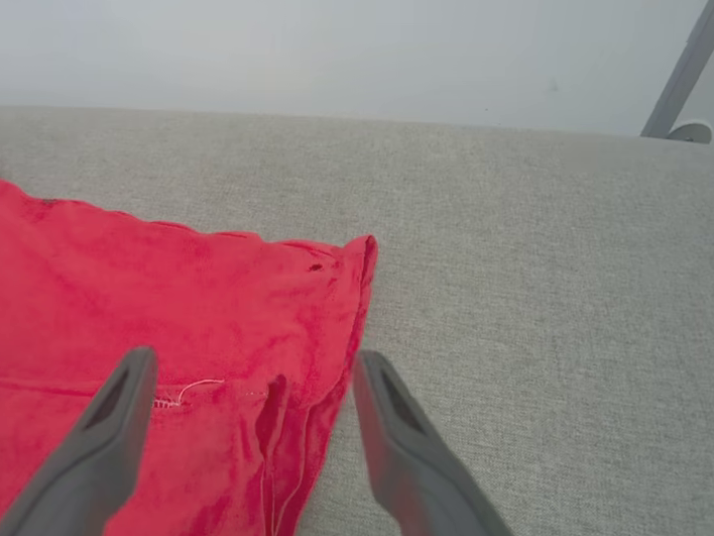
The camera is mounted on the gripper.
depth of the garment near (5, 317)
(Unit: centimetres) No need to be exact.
That's 23 cm.
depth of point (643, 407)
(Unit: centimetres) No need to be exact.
That's 25 cm.
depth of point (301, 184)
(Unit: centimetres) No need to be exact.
That's 33 cm.
